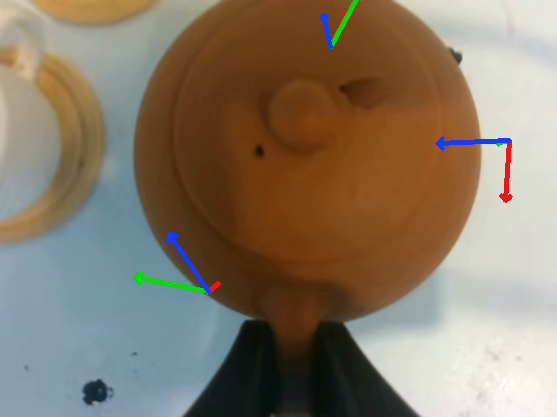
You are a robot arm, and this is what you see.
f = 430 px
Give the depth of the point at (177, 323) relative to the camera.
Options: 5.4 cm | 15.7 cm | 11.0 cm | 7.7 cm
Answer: 15.7 cm
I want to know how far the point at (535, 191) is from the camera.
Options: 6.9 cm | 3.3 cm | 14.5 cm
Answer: 14.5 cm
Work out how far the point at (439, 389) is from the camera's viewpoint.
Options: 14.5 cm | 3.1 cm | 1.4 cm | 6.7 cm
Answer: 14.5 cm
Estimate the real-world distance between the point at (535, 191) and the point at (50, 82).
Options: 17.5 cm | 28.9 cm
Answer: 17.5 cm
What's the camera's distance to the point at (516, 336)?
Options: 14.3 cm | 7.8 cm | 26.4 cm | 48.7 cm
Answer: 14.3 cm
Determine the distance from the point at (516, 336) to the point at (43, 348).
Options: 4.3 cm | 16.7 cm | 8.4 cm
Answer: 16.7 cm
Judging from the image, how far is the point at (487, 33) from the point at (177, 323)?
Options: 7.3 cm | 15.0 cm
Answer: 15.0 cm
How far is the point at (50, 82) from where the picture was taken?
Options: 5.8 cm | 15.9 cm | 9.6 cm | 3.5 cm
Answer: 15.9 cm
